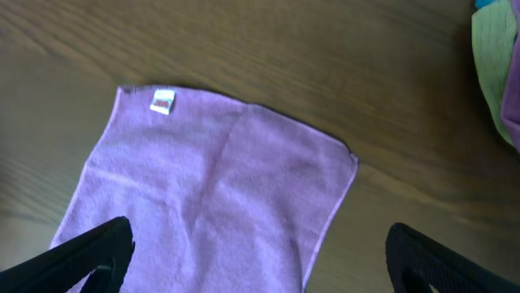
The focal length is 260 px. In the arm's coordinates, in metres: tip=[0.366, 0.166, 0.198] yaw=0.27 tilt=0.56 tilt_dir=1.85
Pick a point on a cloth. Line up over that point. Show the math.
Cloth: at (218, 187)
Spot straight below the gripper: (259, 200)
Offset right in the image ≈ -0.046 m
Offset up in the image ≈ 0.014 m
Image right, in the arm's axes = (cos(yaw), sin(yaw)) = (cos(0.27), sin(0.27)) = (0.964, 0.267)
Image up, in the arm's axes = (-sin(yaw), cos(yaw)) = (-0.267, 0.964)
Move = offset right × image right + offset up × image up = -0.046 × (0.964, 0.267) + 0.014 × (-0.267, 0.964) = (-0.048, 0.001) m
Goal = tip + move = (0.366, 0.166) + (-0.048, 0.001) = (0.318, 0.167) m
Length of the move = √((-0.048)² + 0.001²) = 0.048 m
Lined up before the move (within 0.02 m)? 0.048 ≥ 0.02, so no
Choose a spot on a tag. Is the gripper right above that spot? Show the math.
Tag: at (163, 103)
Spot straight below the gripper: (259, 200)
Offset right in the image ≈ -0.110 m
Offset up in the image ≈ 0.108 m
Image right, in the arm's axes = (cos(yaw), sin(yaw)) = (cos(0.27), sin(0.27)) = (0.964, 0.267)
Image up, in the arm's axes = (-sin(yaw), cos(yaw)) = (-0.267, 0.964)
Move = offset right × image right + offset up × image up = -0.110 × (0.964, 0.267) + 0.108 × (-0.267, 0.964) = (-0.135, 0.075) m
Goal = tip + move = (0.366, 0.166) + (-0.135, 0.075) = (0.231, 0.241) m
Length of the move = √((-0.135)² + 0.075²) = 0.154 m
Lined up (within 0.02 m)? 0.154 ≥ 0.02, so no
